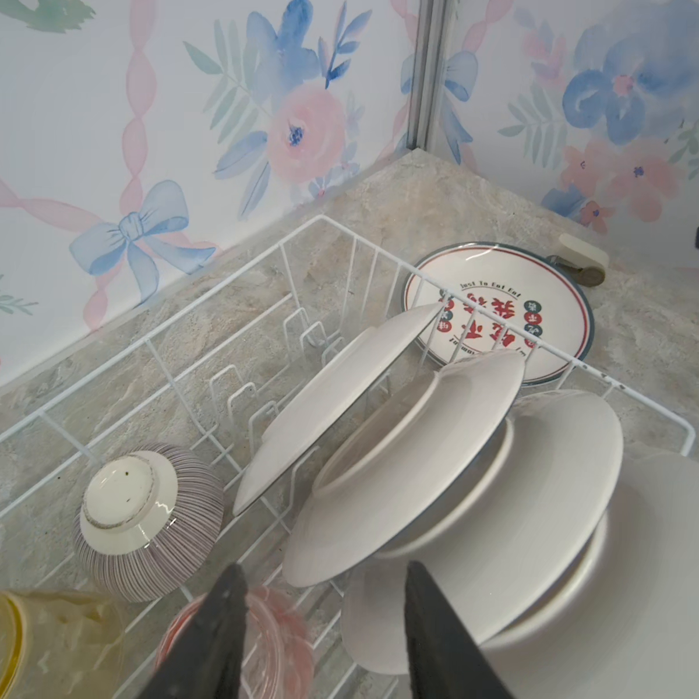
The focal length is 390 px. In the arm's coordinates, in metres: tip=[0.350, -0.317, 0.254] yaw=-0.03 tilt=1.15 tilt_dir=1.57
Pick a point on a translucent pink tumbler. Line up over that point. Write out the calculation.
Translucent pink tumbler: pixel (282, 635)
Going straight down, the gripper lands at: (342, 660)
Gap right in the image ≈ -0.027 m
Gap up in the image ≈ 0.003 m
Image right, in the arm's axes = (cos(yaw), sin(yaw)) = (cos(-0.03), sin(-0.03)) = (1.000, -0.030)
Image up, in the arm's axes = (-sin(yaw), cos(yaw)) = (0.030, 1.000)
Move = gap right × image right + gap up × image up = -0.027 × (1.000, -0.030) + 0.003 × (0.030, 1.000) = (-0.027, 0.004) m
Goal = tip + move = (0.350, -0.317) + (-0.027, 0.004) = (0.323, -0.313) m
Distance to move = √((-0.027)² + 0.004²) = 0.027 m
Lined up to begin with (within 0.02 m)? 0.027 ≥ 0.02, so no
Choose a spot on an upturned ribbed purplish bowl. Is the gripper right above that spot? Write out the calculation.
Upturned ribbed purplish bowl: pixel (148, 520)
Going straight down, the gripper lands at: (342, 660)
Gap right in the image ≈ -0.128 m
Gap up in the image ≈ 0.070 m
Image right, in the arm's axes = (cos(yaw), sin(yaw)) = (cos(-0.03), sin(-0.03)) = (1.000, -0.030)
Image up, in the arm's axes = (-sin(yaw), cos(yaw)) = (0.030, 1.000)
Move = gap right × image right + gap up × image up = -0.128 × (1.000, -0.030) + 0.070 × (0.030, 1.000) = (-0.126, 0.074) m
Goal = tip + move = (0.350, -0.317) + (-0.126, 0.074) = (0.224, -0.243) m
Distance to move = √((-0.126)² + 0.074²) = 0.146 m
Lined up (within 0.02 m)? 0.146 ≥ 0.02, so no
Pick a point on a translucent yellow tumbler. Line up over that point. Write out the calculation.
Translucent yellow tumbler: pixel (4, 647)
Going straight down, the gripper lands at: (342, 660)
Gap right in the image ≈ -0.168 m
Gap up in the image ≈ 0.001 m
Image right, in the arm's axes = (cos(yaw), sin(yaw)) = (cos(-0.03), sin(-0.03)) = (1.000, -0.030)
Image up, in the arm's axes = (-sin(yaw), cos(yaw)) = (0.030, 1.000)
Move = gap right × image right + gap up × image up = -0.168 × (1.000, -0.030) + 0.001 × (0.030, 1.000) = (-0.168, 0.006) m
Goal = tip + move = (0.350, -0.317) + (-0.168, 0.006) = (0.182, -0.311) m
Distance to move = √((-0.168)² + 0.006²) = 0.168 m
Lined up to begin with (within 0.02 m)? 0.168 ≥ 0.02, so no
